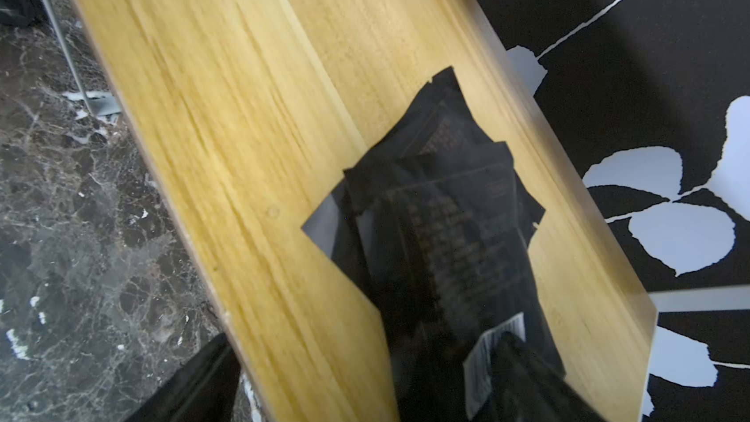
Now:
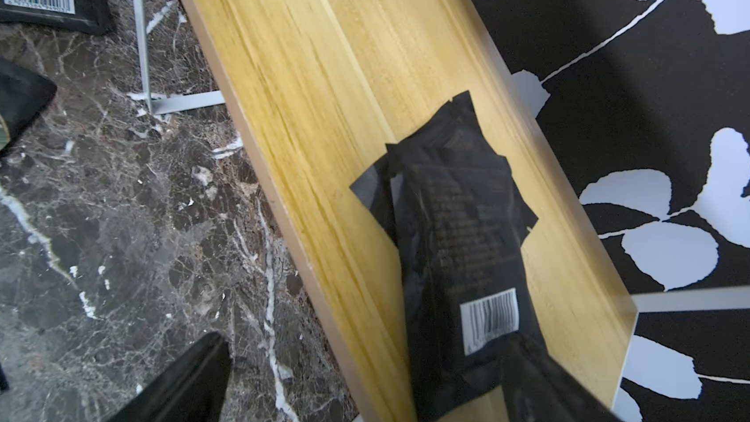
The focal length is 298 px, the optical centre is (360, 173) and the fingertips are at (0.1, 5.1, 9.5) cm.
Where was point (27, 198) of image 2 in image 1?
out of view
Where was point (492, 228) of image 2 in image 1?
[497, 247]
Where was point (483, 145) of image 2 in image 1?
[475, 132]
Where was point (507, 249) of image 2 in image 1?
[515, 267]
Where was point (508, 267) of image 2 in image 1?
[516, 290]
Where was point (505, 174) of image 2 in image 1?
[506, 167]
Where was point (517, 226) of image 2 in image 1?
[524, 229]
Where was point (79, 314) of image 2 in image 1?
[7, 356]
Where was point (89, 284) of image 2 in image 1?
[19, 319]
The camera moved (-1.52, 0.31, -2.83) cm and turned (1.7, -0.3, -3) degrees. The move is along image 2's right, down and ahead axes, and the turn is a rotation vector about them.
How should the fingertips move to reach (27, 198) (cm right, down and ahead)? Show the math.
Same point in image 1: out of view, so can't triangulate
Depth by eye: about 18.3 cm
Right of the camera: about -20.6 cm
Down from the camera: about 1.4 cm
Offset = (right, down, depth) - fingertips = (-20.6, 1.4, 18.3) - (0.1, 5.1, 9.5) = (-20.7, -3.7, 8.8) cm
Would the fingertips close on that exact spot? no
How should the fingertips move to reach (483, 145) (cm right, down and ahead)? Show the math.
Same point in image 1: (475, 132)
Lens distortion: small
Corrected for the turn = (475, 132) rotated by (-1.7, 0.3, 3) degrees = (478, 147)
Parallax in x = 478 - 483 = -5 px, too small to triangulate
Depth by eye: about 15.5 cm
Right of the camera = (x - centre x) * depth / focal length = (483 - 360) * 15.5 / 298 = 6.4 cm
Down from the camera = (y - centre y) * depth / focal length = (145 - 173) * 15.5 / 298 = -1.5 cm
Offset = (right, down, depth) - fingertips = (6.4, -1.5, 15.5) - (0.1, 5.1, 9.5) = (6.3, -6.6, 6.0) cm
Would the fingertips close on that exact spot? no
